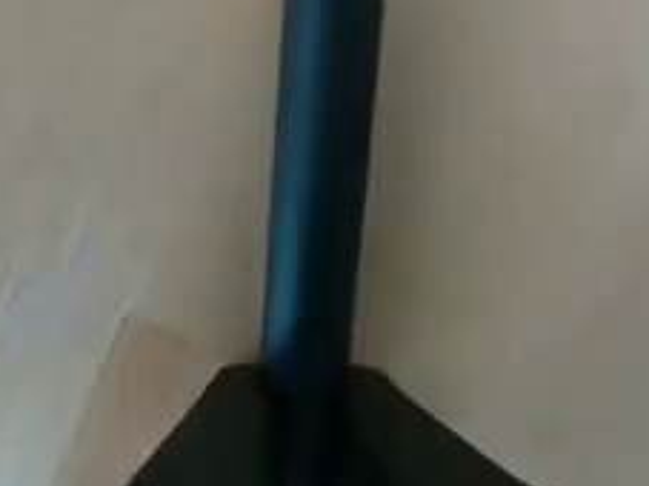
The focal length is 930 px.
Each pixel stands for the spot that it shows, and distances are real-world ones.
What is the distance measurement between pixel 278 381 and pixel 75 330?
0.074 feet

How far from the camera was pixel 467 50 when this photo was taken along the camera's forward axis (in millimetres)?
100

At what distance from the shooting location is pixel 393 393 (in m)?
0.098

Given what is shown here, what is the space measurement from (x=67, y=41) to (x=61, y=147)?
11 mm

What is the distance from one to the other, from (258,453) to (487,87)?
4.6 centimetres

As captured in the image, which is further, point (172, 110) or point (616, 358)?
point (616, 358)

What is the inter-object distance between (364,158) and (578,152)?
2.6cm

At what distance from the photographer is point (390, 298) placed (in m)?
0.105

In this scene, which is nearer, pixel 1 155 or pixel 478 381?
pixel 1 155

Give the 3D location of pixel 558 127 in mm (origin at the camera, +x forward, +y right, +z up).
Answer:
(105, 25, 13)

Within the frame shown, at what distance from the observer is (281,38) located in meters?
0.092

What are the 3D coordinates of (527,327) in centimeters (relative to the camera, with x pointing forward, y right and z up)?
(11.1, 2.3, -1.0)

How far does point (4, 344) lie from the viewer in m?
0.096

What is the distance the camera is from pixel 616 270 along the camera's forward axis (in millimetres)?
111

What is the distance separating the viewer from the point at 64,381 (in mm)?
99

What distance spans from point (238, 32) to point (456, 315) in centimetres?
4.1

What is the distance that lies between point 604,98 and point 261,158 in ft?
0.126

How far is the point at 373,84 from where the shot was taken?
3.64 inches

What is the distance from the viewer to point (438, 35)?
0.098 metres

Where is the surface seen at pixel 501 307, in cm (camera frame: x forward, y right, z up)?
(10.9, 2.0, -0.7)
